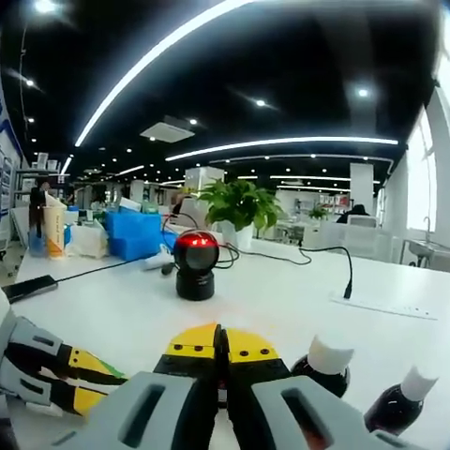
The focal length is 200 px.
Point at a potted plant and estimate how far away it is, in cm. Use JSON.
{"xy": [241, 205], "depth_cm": 80.0}
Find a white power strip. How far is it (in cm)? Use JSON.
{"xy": [362, 305], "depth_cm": 35.3}
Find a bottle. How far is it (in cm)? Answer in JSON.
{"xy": [324, 365], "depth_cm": 9.0}
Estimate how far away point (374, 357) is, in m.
0.184
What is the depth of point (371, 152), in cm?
362.2
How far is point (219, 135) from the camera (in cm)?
416.5
